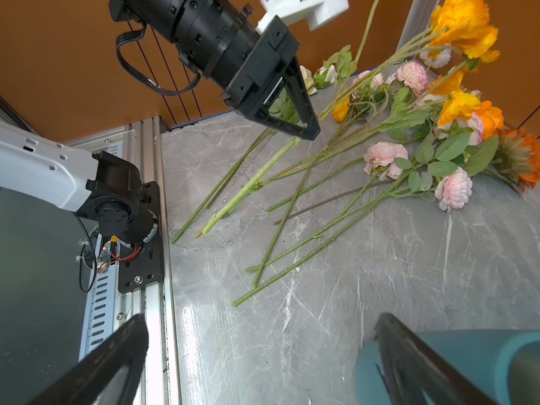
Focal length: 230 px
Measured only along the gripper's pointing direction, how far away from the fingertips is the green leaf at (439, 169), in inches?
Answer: 11.2
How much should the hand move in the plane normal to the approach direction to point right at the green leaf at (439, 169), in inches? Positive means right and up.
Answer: (+11.5, -1.9)
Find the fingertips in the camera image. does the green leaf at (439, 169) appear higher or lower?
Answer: higher
